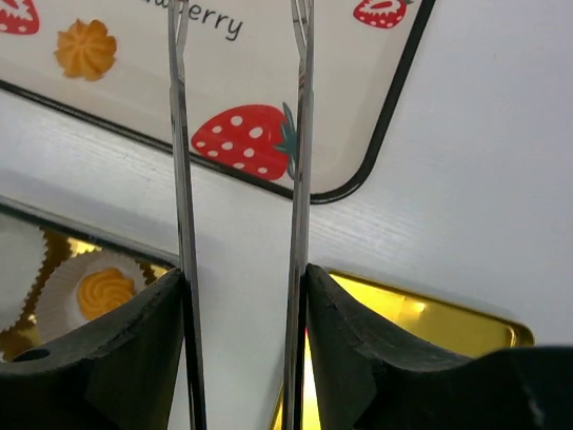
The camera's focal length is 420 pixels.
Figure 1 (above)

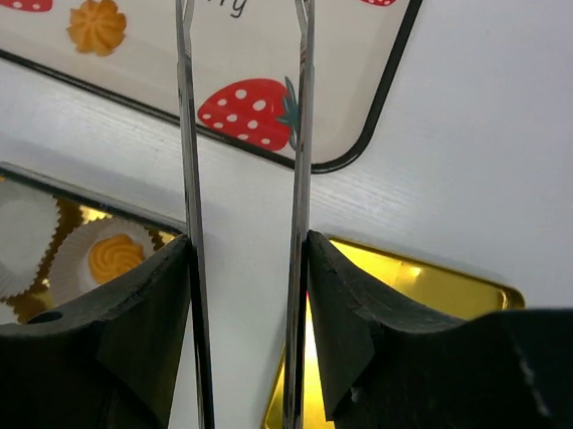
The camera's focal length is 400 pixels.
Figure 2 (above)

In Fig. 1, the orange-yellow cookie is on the left.
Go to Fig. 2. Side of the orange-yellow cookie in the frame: left.
